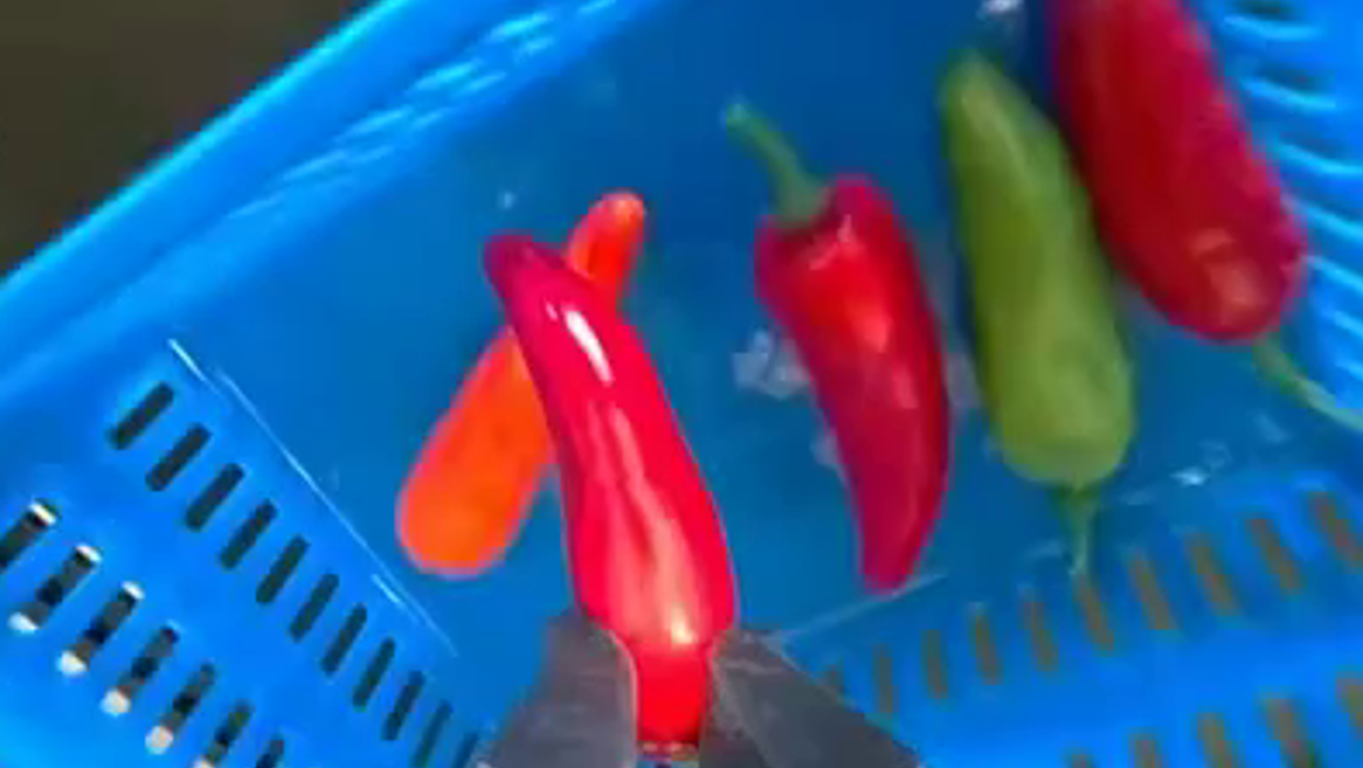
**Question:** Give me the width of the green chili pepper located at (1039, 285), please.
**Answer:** For the green chili pepper located at (1039, 285), the width is 0.015 m.

